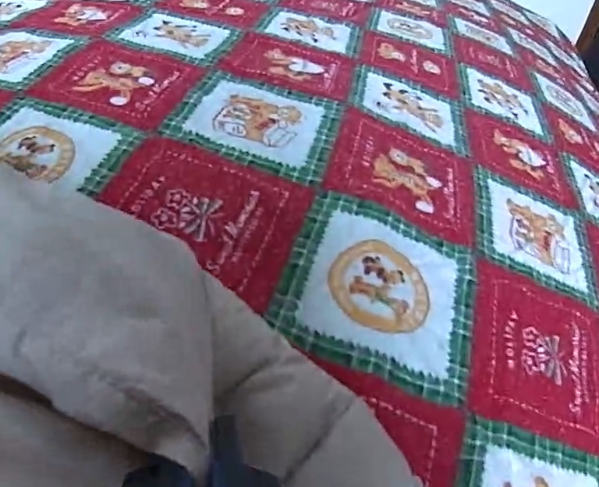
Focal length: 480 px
Tell me the distance from the camera to the spot at [171, 44]. (Unit: centimetres) Round it. Number only.
34
Where along the depth axis is the spot at [22, 470], counting from the camera, in centimetres? Round it. Number only.
9
Of the spot at [477, 319] and the spot at [149, 61], which lies nearer to the camera?
spot at [477, 319]
Check: the spot at [118, 95] nearer than 10 centimeters to camera? Answer yes or no.
No
Estimate the distance that separates the spot at [477, 319] and the spot at [171, 44]. (Unit: centimetres) Round it. Number only.
29
